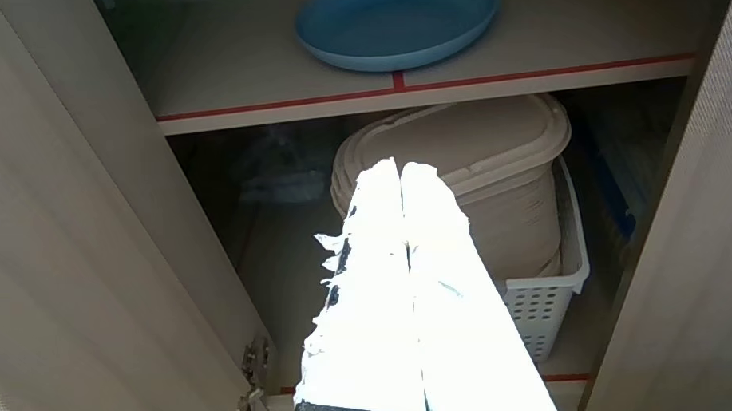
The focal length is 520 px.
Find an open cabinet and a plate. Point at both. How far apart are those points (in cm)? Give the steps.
Open cabinet: at (5, 182), depth ≈ 29.1 cm
Plate: at (399, 15), depth ≈ 53.2 cm
Gap in the image plane ≈ 30.7 cm
Depth gap = 53.2 − 29.1 = 24.1 cm
Total distance = √(gap in the image plane² + depth gap²) = √(30.7² + 24.1²) = 39.0 cm
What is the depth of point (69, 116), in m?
0.35
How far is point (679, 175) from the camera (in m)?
0.35
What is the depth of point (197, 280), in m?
0.52
